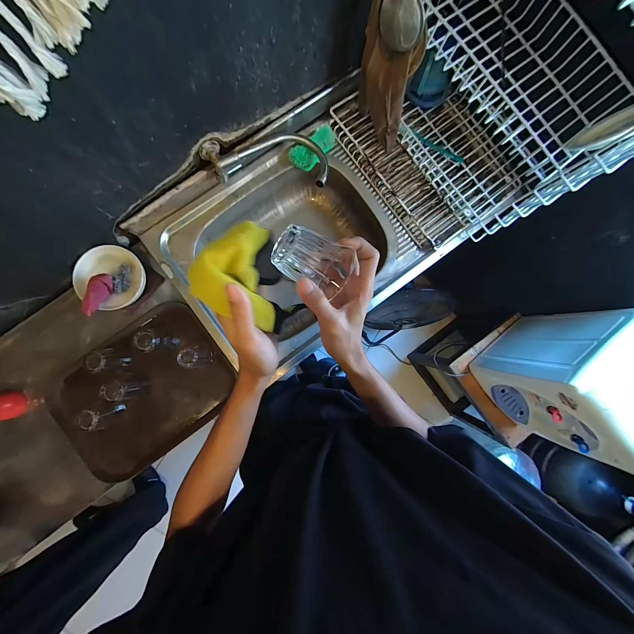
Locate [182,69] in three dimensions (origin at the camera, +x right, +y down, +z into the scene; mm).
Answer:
(-211, -388, 417)

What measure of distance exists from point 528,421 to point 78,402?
4.499ft

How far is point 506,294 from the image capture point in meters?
1.121

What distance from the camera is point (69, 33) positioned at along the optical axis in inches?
10.33

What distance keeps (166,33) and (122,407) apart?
720 millimetres

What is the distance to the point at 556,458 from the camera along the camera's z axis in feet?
3.639

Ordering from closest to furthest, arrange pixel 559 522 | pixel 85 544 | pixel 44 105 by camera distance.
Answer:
pixel 559 522, pixel 44 105, pixel 85 544

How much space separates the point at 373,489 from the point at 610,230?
97.9cm

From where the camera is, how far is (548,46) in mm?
502

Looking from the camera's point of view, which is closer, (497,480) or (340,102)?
(497,480)

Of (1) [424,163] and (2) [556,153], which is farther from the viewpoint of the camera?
(1) [424,163]

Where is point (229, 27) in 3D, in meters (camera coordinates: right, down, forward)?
(-0.135, -0.445, 0.408)

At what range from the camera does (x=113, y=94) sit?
38.7 centimetres

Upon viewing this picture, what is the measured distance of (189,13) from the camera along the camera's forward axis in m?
0.362

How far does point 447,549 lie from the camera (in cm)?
19.4

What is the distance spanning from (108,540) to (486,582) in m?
1.465

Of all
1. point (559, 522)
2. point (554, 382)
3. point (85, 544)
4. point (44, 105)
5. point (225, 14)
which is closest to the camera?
point (559, 522)

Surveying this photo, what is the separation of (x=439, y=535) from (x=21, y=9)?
1.876ft

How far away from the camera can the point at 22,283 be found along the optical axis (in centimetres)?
56.4

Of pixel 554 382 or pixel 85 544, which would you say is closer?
pixel 554 382

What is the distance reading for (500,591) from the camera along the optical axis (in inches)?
6.52

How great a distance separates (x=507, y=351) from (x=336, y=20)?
1023 millimetres

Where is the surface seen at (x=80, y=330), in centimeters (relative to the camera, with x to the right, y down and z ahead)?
(-57.2, 3.2, 64.3)
